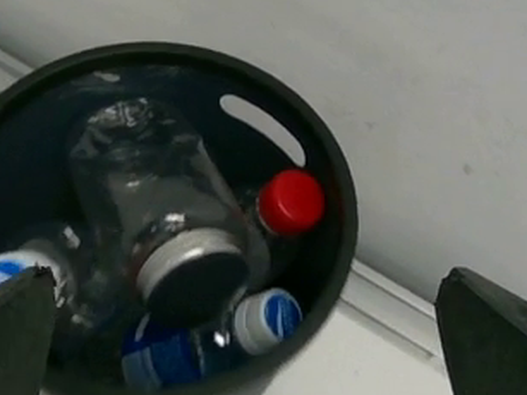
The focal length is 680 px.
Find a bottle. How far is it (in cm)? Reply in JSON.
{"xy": [285, 210], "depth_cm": 34.8}
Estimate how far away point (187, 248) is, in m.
0.31
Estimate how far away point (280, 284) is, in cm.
36.9
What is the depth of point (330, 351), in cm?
54.1
